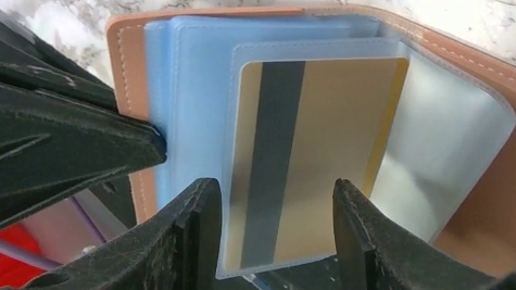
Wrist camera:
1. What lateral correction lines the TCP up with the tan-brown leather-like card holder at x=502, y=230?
7.1cm to the right
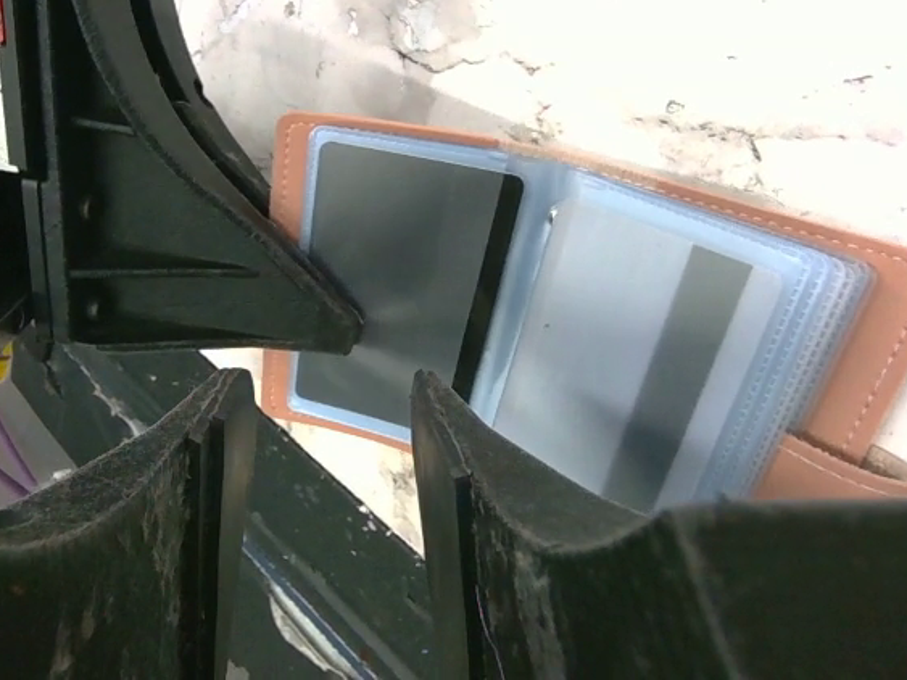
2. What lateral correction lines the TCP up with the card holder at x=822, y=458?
10.2cm to the right
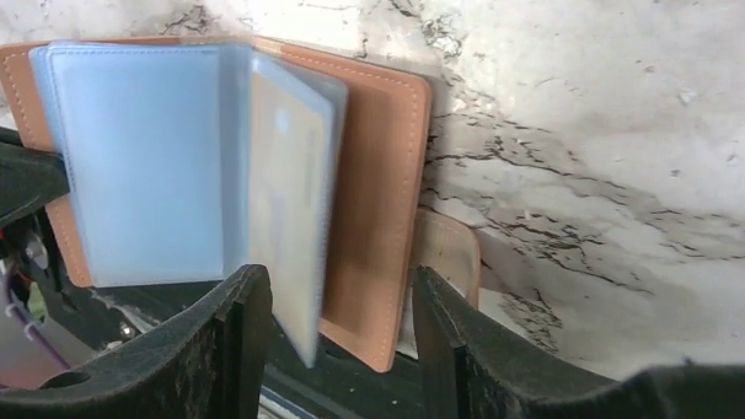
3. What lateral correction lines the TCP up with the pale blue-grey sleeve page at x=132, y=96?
7.1cm to the left
